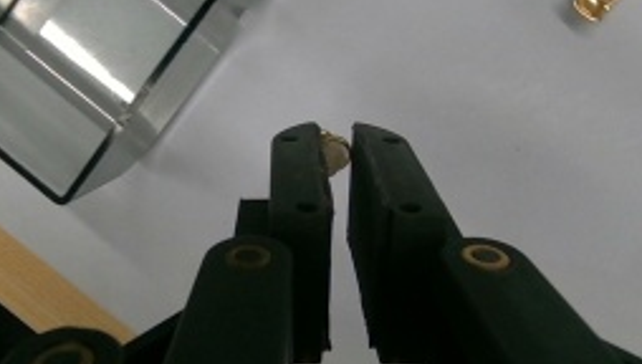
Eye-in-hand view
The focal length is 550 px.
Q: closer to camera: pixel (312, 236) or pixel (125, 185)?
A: pixel (312, 236)
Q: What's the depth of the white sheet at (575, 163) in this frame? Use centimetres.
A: around 16.4 centimeters
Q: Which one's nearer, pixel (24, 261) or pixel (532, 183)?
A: pixel (532, 183)
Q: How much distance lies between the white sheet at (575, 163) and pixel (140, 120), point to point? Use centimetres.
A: around 12.3 centimeters
